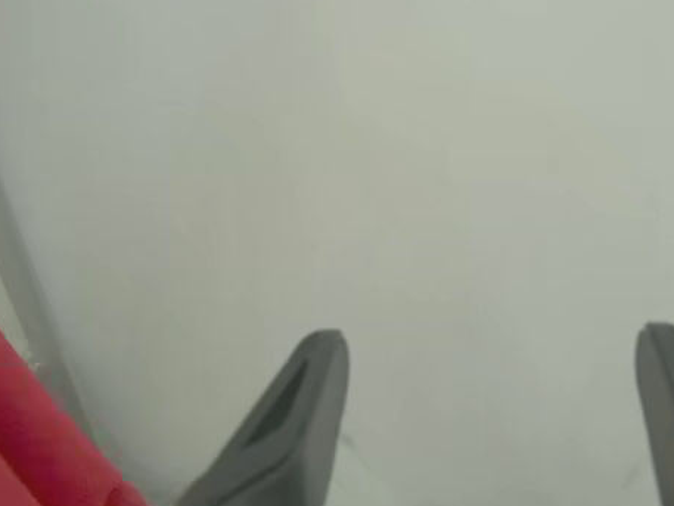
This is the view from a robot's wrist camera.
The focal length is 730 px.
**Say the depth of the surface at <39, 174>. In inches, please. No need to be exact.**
That's 30 in.

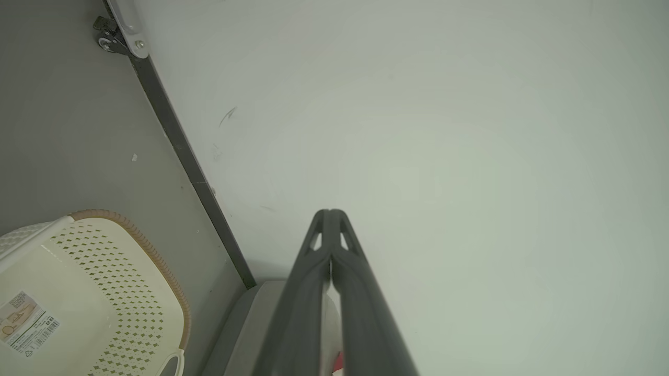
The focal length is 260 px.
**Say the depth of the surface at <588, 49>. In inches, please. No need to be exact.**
That's 16 in.

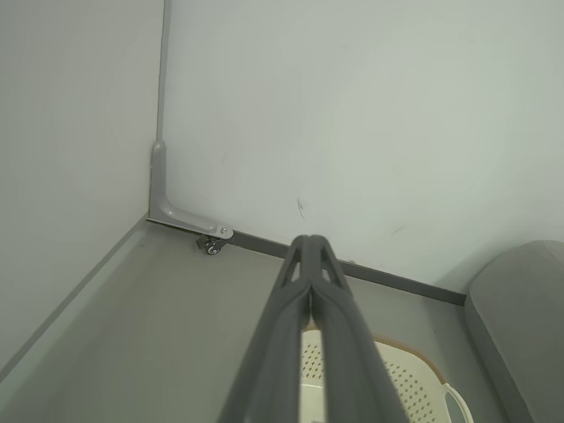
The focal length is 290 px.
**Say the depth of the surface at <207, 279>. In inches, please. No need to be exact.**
That's 27 in.

